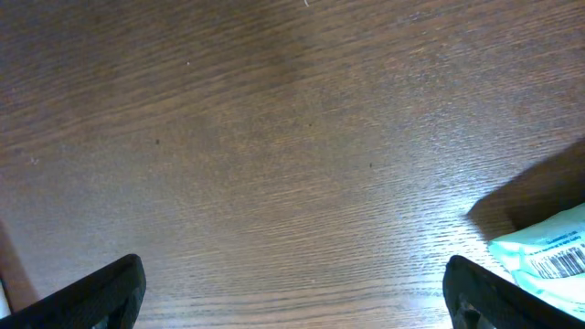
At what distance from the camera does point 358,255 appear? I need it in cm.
20.3 cm
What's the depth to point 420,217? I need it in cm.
18.9 cm
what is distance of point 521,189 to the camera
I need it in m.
0.175 m
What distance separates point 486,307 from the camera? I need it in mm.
74 mm
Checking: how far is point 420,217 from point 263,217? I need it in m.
0.103 m
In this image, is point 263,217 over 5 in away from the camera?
yep
